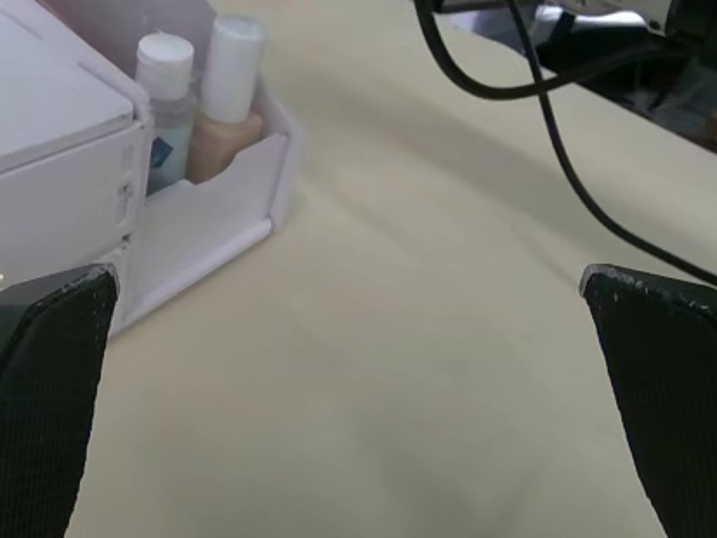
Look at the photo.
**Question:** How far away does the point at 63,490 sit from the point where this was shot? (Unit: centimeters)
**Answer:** 7.7 cm

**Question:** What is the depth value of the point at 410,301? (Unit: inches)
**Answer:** 14.8 in

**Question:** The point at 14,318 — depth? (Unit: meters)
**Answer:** 0.071 m

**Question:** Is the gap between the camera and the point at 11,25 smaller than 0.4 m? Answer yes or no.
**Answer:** yes

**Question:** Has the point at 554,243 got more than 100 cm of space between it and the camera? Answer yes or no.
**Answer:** no

